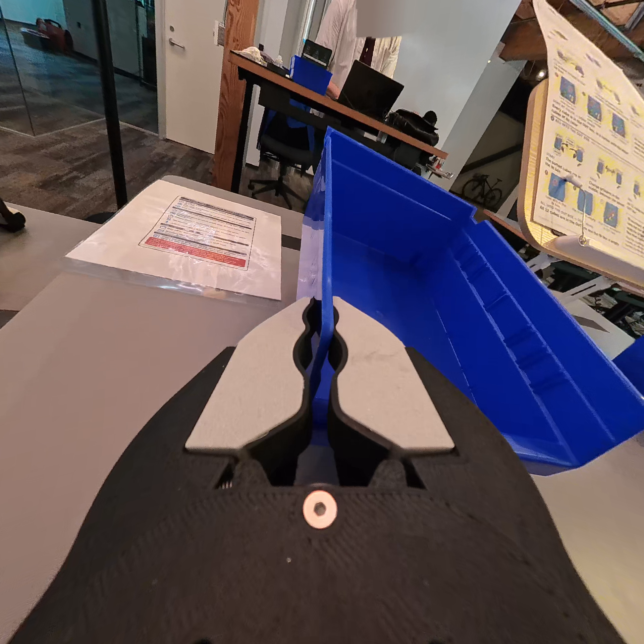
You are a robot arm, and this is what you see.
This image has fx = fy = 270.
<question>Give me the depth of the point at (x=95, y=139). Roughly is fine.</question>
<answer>Around 2.5 m.</answer>
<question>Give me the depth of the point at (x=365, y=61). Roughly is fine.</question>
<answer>Around 1.8 m.</answer>
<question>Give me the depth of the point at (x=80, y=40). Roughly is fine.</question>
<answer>Around 4.4 m.</answer>
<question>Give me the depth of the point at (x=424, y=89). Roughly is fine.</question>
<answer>Around 3.8 m.</answer>
